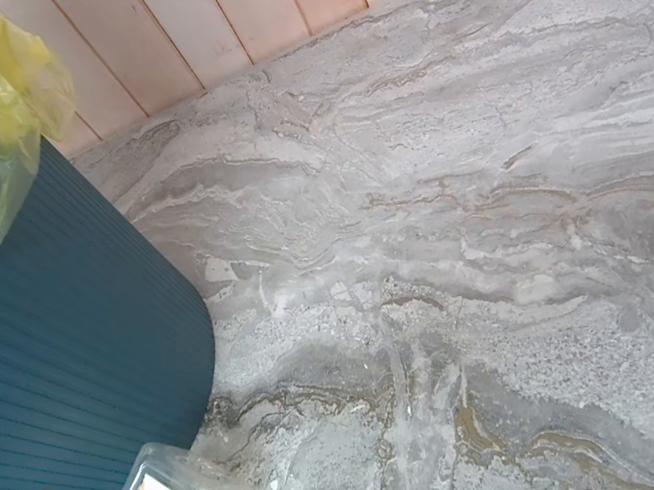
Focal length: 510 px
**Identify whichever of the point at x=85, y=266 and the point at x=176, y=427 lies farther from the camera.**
The point at x=176, y=427

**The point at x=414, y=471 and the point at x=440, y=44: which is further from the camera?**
The point at x=440, y=44

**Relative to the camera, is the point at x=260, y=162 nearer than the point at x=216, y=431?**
No

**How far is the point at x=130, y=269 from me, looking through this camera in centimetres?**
~29.3 cm

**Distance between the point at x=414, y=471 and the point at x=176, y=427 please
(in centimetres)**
~15.1 cm

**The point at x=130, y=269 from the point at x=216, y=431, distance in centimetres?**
~12.1 cm

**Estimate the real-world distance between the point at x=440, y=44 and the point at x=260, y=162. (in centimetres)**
~18.2 cm

